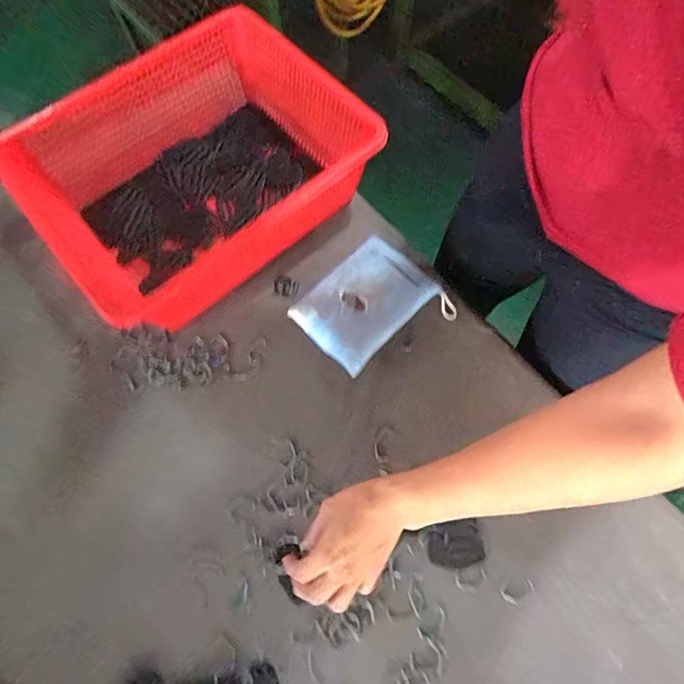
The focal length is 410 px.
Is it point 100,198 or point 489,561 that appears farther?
point 100,198

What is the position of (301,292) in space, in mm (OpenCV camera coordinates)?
(-55, -68, 563)

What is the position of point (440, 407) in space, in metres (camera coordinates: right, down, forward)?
(0.120, 0.080, 0.511)

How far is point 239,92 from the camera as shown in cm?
64.0

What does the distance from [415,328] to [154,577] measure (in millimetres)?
408

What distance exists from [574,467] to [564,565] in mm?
256

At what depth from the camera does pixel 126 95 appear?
0.541m

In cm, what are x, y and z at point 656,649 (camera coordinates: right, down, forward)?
(31.8, 31.1, 43.0)

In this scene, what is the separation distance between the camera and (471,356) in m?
0.526

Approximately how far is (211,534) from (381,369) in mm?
269

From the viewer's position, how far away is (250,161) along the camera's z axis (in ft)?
2.047

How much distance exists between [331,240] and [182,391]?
28.6 centimetres

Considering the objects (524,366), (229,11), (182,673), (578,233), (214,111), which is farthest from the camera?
(214,111)

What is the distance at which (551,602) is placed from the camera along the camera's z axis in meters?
0.437

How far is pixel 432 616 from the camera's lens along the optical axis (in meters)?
0.435

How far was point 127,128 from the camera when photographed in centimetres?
56.3

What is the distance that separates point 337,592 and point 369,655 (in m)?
0.116

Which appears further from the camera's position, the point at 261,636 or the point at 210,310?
the point at 210,310

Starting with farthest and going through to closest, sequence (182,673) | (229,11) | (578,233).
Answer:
(229,11), (182,673), (578,233)

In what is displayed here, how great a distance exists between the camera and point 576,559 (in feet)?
1.468

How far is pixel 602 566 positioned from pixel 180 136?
77.9 centimetres

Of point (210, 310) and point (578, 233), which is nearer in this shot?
point (578, 233)

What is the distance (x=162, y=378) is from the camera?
514mm
